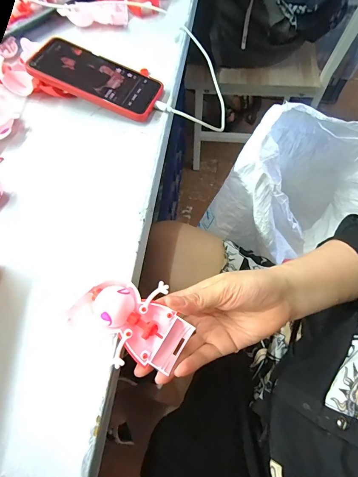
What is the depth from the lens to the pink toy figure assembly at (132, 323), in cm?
24.8
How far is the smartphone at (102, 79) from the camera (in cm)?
37.1
